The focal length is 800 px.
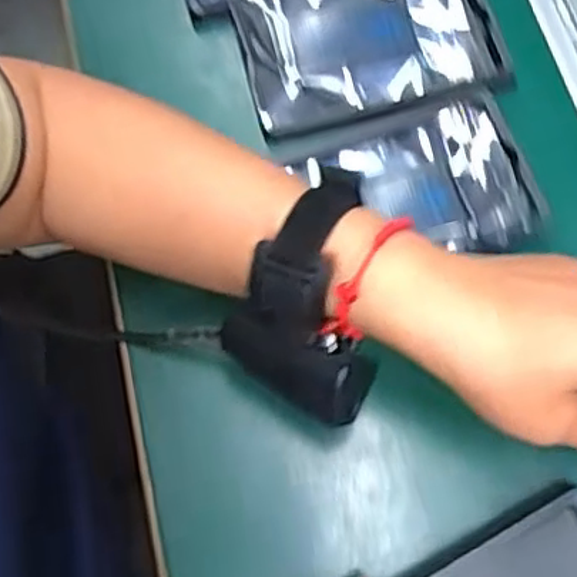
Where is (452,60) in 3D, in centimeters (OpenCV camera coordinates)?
(10.4, -14.5, 48.3)

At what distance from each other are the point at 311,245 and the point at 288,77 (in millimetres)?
184

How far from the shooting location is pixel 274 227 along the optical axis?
33.6cm

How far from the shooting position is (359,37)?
490mm

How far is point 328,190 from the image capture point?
0.343m

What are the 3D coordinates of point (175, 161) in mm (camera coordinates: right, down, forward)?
(-49, -57, 348)

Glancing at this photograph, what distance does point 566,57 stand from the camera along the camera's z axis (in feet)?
1.622

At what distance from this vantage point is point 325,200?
13.45 inches

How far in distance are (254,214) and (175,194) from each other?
35 mm

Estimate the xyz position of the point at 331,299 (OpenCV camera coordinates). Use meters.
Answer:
(0.018, 0.003, 0.326)

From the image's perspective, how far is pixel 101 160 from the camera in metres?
0.352

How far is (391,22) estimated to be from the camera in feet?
1.601

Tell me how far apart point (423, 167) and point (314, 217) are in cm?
14.9

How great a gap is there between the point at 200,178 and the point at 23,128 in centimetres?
7.7

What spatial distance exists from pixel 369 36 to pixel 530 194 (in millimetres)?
143

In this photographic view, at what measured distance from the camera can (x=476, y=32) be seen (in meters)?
0.488

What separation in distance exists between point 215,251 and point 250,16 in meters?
0.207

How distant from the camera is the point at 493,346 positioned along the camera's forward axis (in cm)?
31.2
